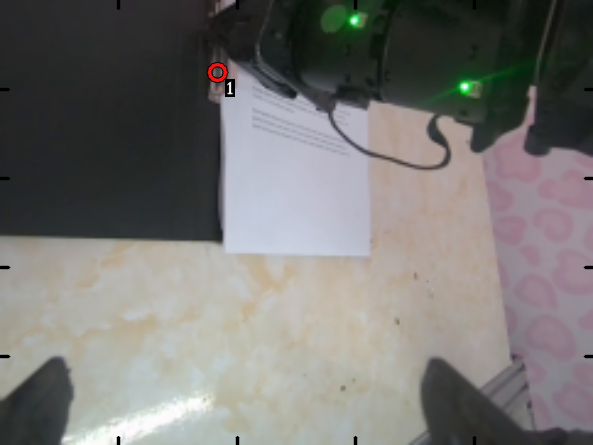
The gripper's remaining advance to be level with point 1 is 23.7 cm.
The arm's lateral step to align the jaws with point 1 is 1.7 cm to the left.
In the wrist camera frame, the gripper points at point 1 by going up.
